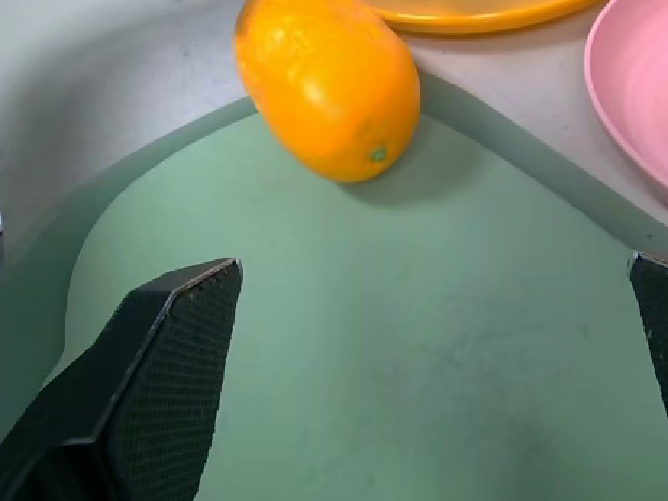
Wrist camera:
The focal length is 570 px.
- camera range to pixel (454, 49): 26.1 cm
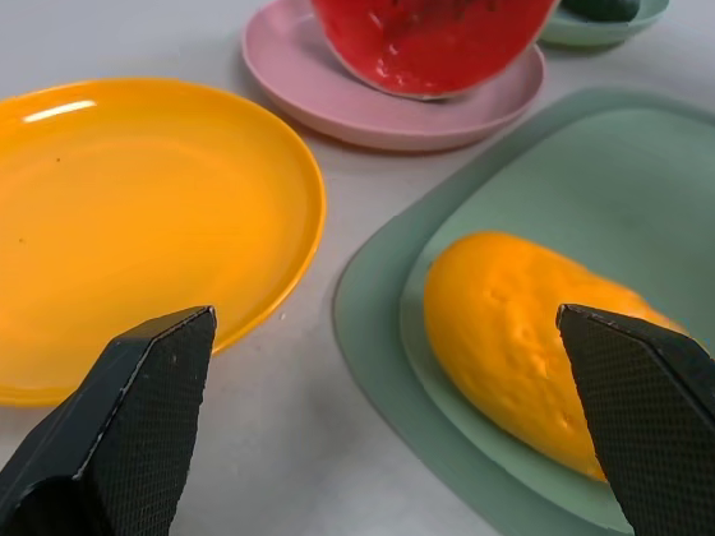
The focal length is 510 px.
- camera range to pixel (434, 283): 17.8 cm
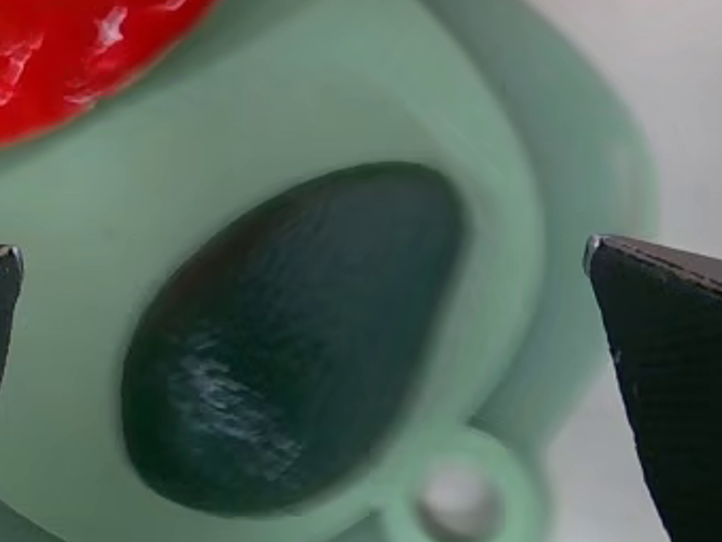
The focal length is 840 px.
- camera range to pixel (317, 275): 16.7 cm
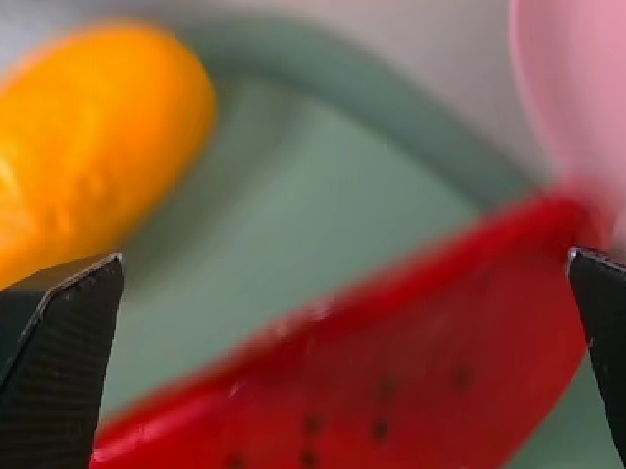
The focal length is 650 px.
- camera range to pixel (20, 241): 16.8 cm
